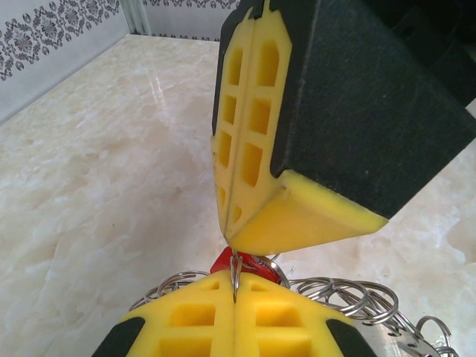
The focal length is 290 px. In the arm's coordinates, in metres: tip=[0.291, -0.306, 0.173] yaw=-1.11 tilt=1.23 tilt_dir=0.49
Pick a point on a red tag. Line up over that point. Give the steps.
Red tag: at (245, 262)
Where the gripper would land: (235, 287)
Offset right in the image ~ 0.004 m
Offset up in the image ~ 0.008 m
Image right, in the arm's axes = (cos(yaw), sin(yaw)) = (cos(-1.11), sin(-1.11)) = (0.445, -0.896)
Image up, in the arm's axes = (-sin(yaw), cos(yaw)) = (0.896, 0.445)
Move = offset right * image right + offset up * image up = 0.004 * (0.445, -0.896) + 0.008 * (0.896, 0.445) = (0.009, 0.000) m
New position = tip + move = (0.291, -0.306) + (0.009, 0.000) = (0.300, -0.306) m
Length of the move = sqrt(0.009**2 + 0.000**2) = 0.009 m
Already lined up (within 0.02 m)? 0.009 < 0.02, so yes
